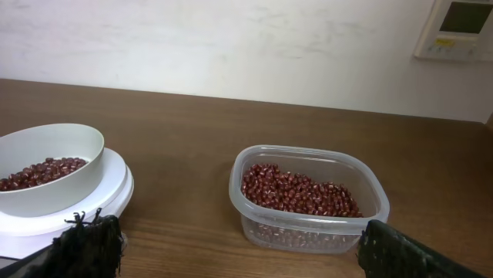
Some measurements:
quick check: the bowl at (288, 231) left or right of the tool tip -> Right
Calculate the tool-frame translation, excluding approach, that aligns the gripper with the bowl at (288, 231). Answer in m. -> Right 0.043 m, down 0.114 m
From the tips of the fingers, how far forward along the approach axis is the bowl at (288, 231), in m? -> 0.115 m
